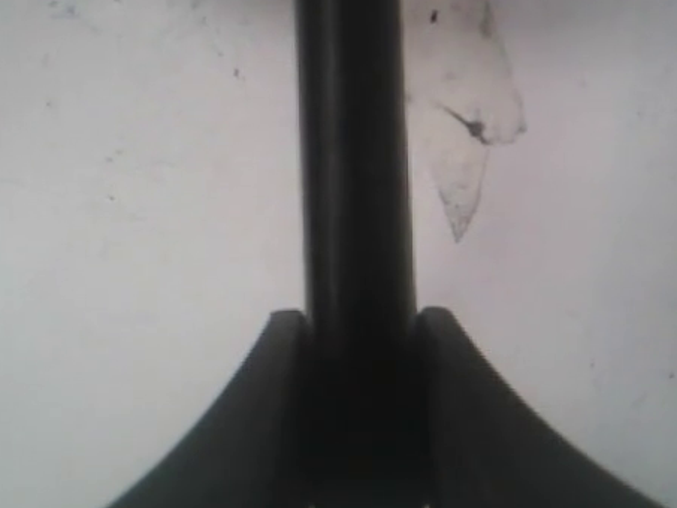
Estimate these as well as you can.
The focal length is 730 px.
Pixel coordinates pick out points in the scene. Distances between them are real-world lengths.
### Let me check the distance from the point at (328, 245) to the point at (673, 335). Reply in plain English.
Straight line: 8.2 cm.

### Which is at less depth: the point at (673, 335) or the point at (29, 437)? Reply in plain English.
That would be the point at (673, 335).

### How far does the point at (229, 321) lie from the point of view of this shot? Reply in plain English.
About 16.2 cm from the camera.

### Which one's further back, the point at (253, 148) or the point at (328, 245)? Reply in plain English.
The point at (253, 148) is deeper.

### Distance of the point at (214, 215) from the lens? Reply in plain English.
15.6 cm, roughly.

### How far do you reckon the point at (387, 103) is from the point at (214, 215)? Reply in plain English.
Around 6.1 cm, point to point.

### What distance separates the point at (387, 103) from the camera? Reply in plain English.
Roughly 10.7 cm.

### What's the length of the vector from the point at (253, 148) to the point at (229, 321)? Reply in plain English.
About 3.9 cm.

